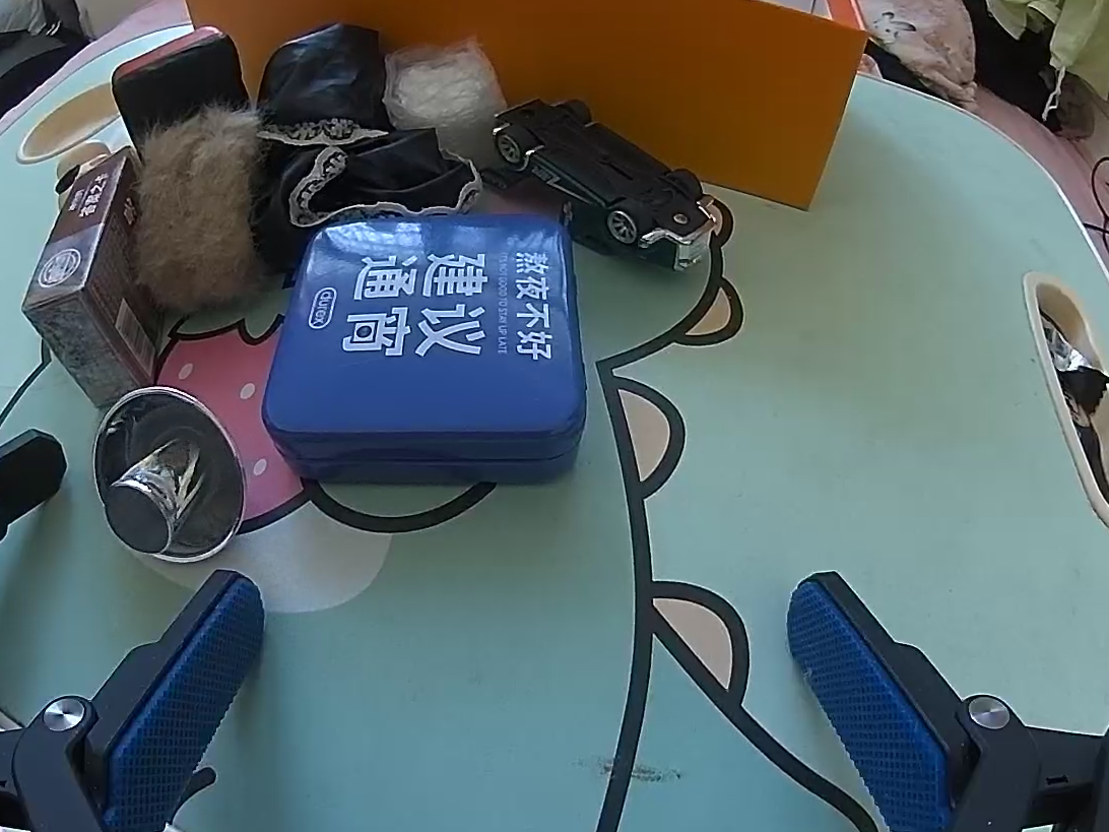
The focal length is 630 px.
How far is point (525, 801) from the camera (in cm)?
9.1
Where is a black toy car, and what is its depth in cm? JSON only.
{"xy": [607, 184], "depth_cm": 15.0}
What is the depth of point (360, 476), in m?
0.12
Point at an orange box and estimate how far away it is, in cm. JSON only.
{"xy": [526, 16], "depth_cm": 15.9}
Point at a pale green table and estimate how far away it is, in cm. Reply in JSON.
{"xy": [882, 372], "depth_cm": 14.5}
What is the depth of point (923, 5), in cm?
62.0
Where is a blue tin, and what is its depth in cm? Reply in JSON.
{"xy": [430, 352], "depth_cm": 12.0}
